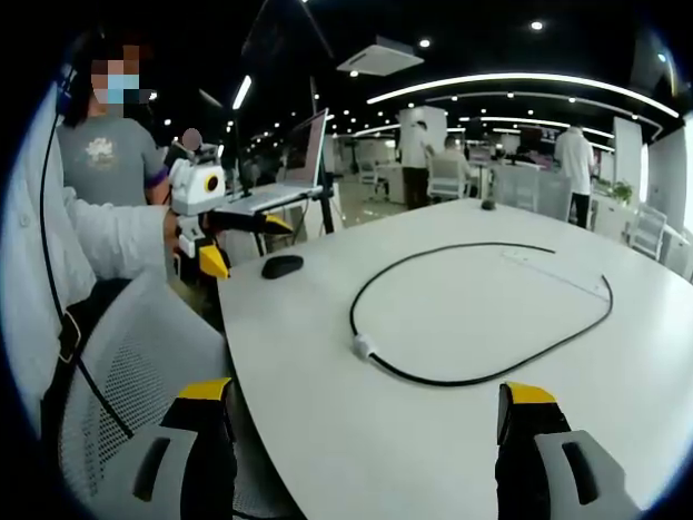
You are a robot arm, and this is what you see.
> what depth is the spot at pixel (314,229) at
approx. 84.5 in
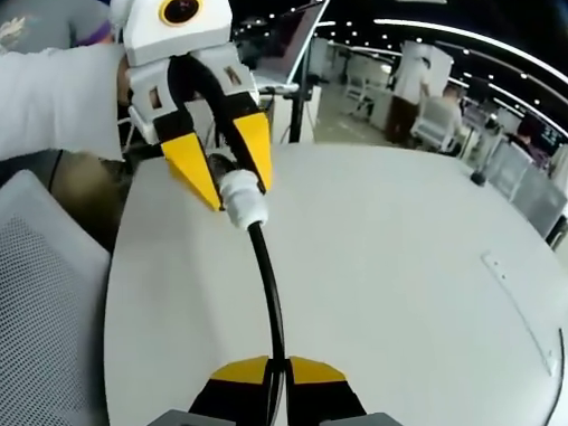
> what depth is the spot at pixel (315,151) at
approx. 22.0 in
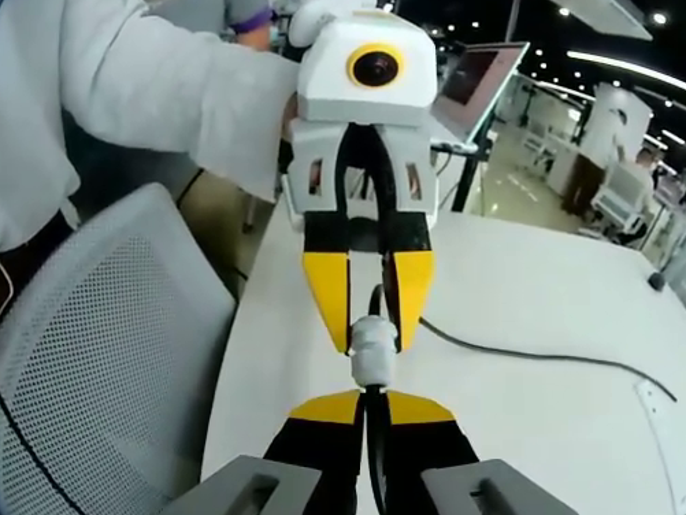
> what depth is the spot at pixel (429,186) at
approx. 6.1 in
